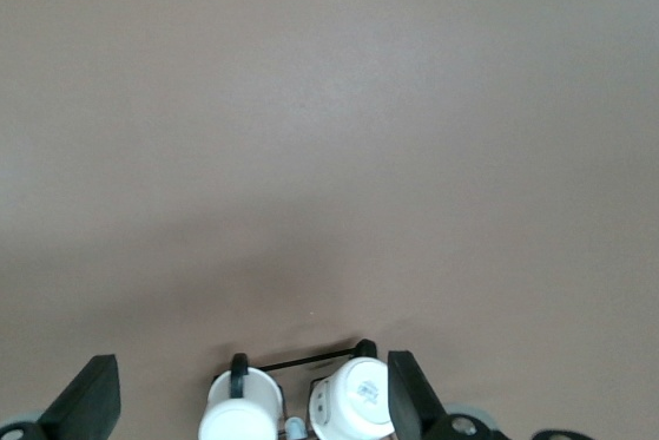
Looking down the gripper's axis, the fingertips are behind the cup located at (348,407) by 32.1 centimeters.
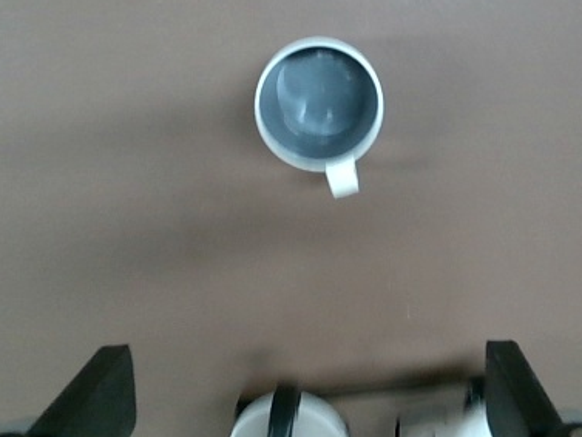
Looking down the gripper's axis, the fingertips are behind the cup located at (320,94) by 30.9 centimeters.
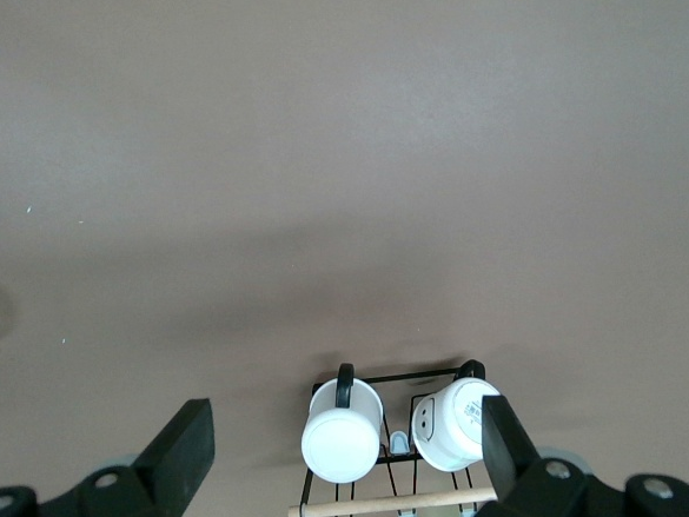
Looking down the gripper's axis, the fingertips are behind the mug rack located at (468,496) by 32.4 centimeters.
